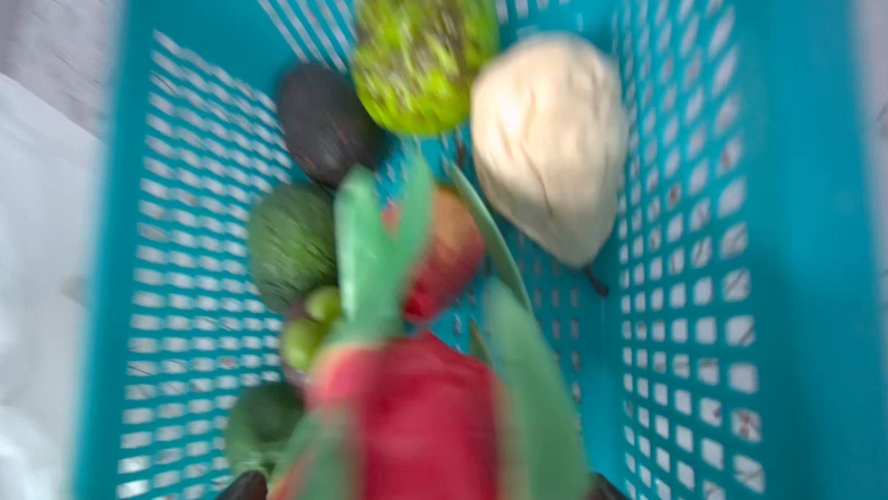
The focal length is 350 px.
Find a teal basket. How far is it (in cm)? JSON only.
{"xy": [723, 366], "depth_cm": 9.3}
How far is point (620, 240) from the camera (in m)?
0.161
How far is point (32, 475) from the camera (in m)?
0.352
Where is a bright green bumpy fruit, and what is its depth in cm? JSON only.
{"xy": [428, 35], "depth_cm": 14.4}
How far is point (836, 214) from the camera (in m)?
0.066
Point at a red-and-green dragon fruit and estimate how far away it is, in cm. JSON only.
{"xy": [428, 494], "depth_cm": 7.4}
